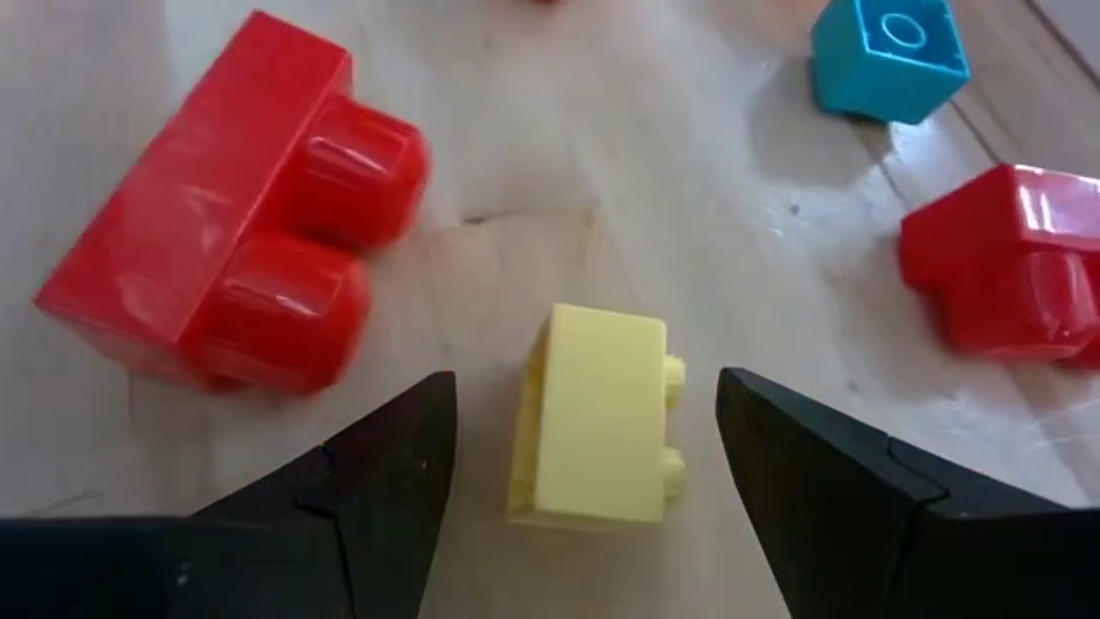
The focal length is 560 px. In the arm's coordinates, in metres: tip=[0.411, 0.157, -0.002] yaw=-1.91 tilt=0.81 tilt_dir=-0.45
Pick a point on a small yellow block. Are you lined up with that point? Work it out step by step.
Small yellow block: at (595, 415)
Going straight down, the gripper lands at: (601, 401)
Error right in the picture ≈ -0.005 m
Error up in the picture ≈ -0.009 m
Picture right, in the arm's axes = (cos(yaw), sin(yaw)) = (cos(-1.91), sin(-1.91)) = (-0.333, -0.943)
Picture up, in the arm's axes = (-sin(yaw), cos(yaw)) = (0.943, -0.333)
Move = error right · picture right + error up · picture up = -0.005 · (-0.333, -0.943) + (-0.009) · (0.943, -0.333) = (-0.007, 0.008) m
Target = tip + move = (0.411, 0.157) + (-0.007, 0.008) = (0.404, 0.165) m
Distance to move = √((-0.007)² + 0.008²) = 0.011 m
Lined up (within 0.02 m)? 0.011 < 0.02, so yes
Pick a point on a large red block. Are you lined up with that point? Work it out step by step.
Large red block: at (227, 232)
Going straight down, the gripper lands at: (601, 401)
Error right in the picture ≈ -0.063 m
Error up in the picture ≈ 0.017 m
Picture right, in the arm's axes = (cos(yaw), sin(yaw)) = (cos(-1.91), sin(-1.91)) = (-0.333, -0.943)
Picture up, in the arm's axes = (-sin(yaw), cos(yaw)) = (0.943, -0.333)
Move = error right · picture right + error up · picture up = -0.063 · (-0.333, -0.943) + 0.017 · (0.943, -0.333) = (0.037, 0.054) m
Target = tip + move = (0.411, 0.157) + (0.037, 0.054) = (0.448, 0.211) m
Distance to move = √(0.037² + 0.054²) = 0.065 m
Lined up (within 0.02 m)? 0.065 ≥ 0.02, so no
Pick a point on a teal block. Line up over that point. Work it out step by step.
Teal block: at (889, 54)
Going straight down, the gripper lands at: (601, 401)
Error right in the picture ≈ 0.084 m
Error up in the picture ≈ 0.100 m
Picture right, in the arm's axes = (cos(yaw), sin(yaw)) = (cos(-1.91), sin(-1.91)) = (-0.333, -0.943)
Picture up, in the arm's axes = (-sin(yaw), cos(yaw)) = (0.943, -0.333)
Move = error right · picture right + error up · picture up = 0.084 · (-0.333, -0.943) + 0.100 · (0.943, -0.333) = (0.066, -0.113) m
Target = tip + move = (0.411, 0.157) + (0.066, -0.113) = (0.477, 0.044) m
Distance to move = √(0.066² + (-0.113)²) = 0.131 m
Lined up to begin with (within 0.02 m)? 0.131 ≥ 0.02, so no
